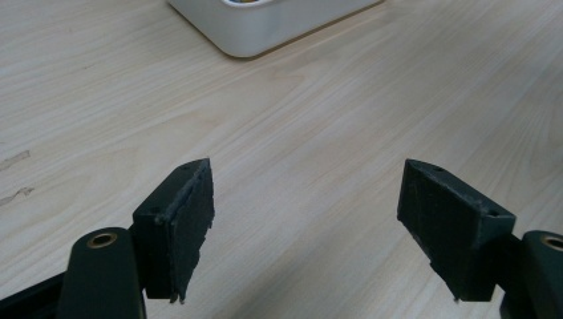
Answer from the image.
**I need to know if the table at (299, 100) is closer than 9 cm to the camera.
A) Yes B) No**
B

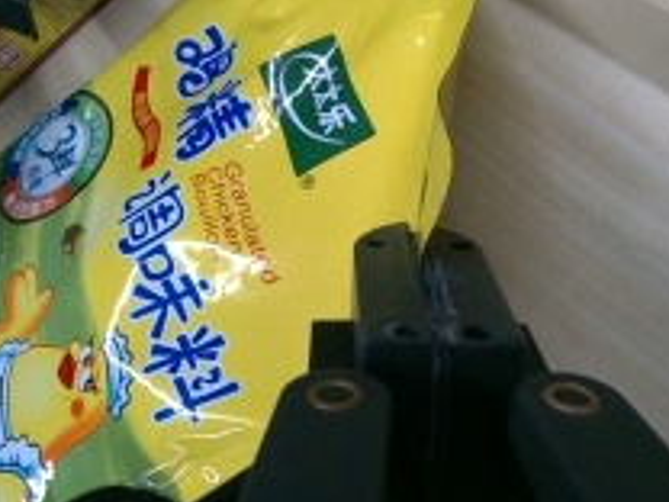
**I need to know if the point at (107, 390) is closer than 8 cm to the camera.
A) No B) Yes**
A

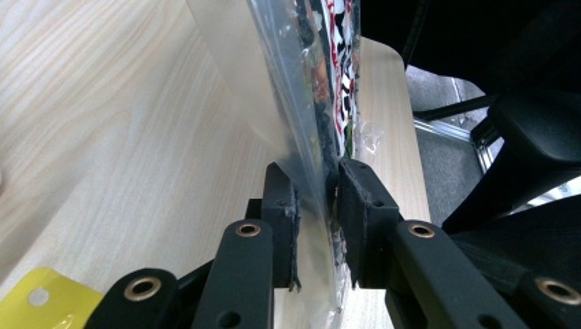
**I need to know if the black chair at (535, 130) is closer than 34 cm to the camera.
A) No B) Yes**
B

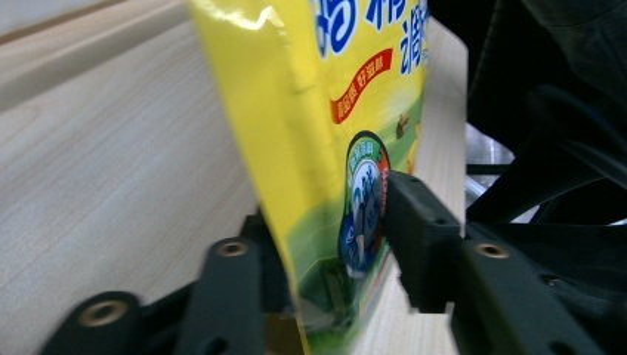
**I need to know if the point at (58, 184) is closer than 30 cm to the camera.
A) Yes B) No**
A

